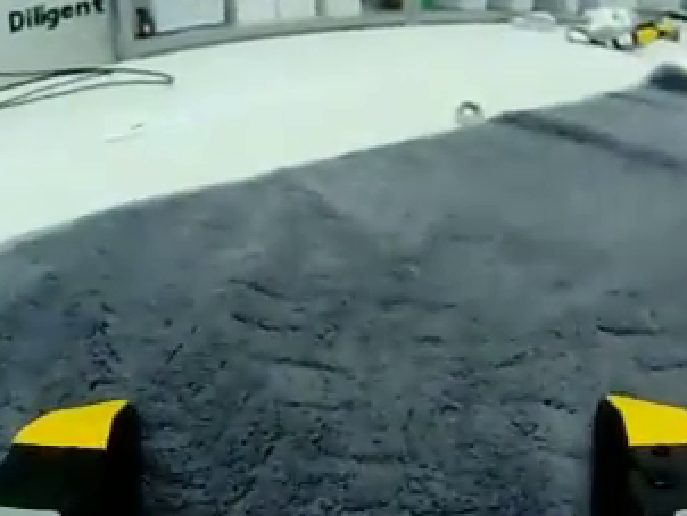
Work out how far the spot at pixel (x=160, y=498) is from the spot at pixel (x=387, y=132). Use metres. A rough figure will do. Just the number. Answer: 0.30
Work out how far the spot at pixel (x=487, y=335) is from the spot at pixel (x=367, y=503). Use metres. A rough figure will do. Just the number. Answer: 0.07
Work out how far the spot at pixel (x=276, y=344) is from the spot at pixel (x=128, y=12). Use metres. A rough figure will do. Just the number. Answer: 2.05
When you look at this picture and think about how far things are from the camera, which would you say is nearer, the spot at pixel (x=160, y=498) or the spot at pixel (x=128, y=12)? Answer: spot at pixel (x=160, y=498)
Check if the spot at pixel (x=540, y=310) is closer to camera than the spot at pixel (x=387, y=132). Yes or no? Answer: yes
How far off is the spot at pixel (x=276, y=344) from whoever took this picture? Use metres. A rough figure will do. Just the number. Answer: 0.14
Tell me: the spot at pixel (x=487, y=335) or the spot at pixel (x=367, y=503), which is nearer the camera? Answer: spot at pixel (x=367, y=503)
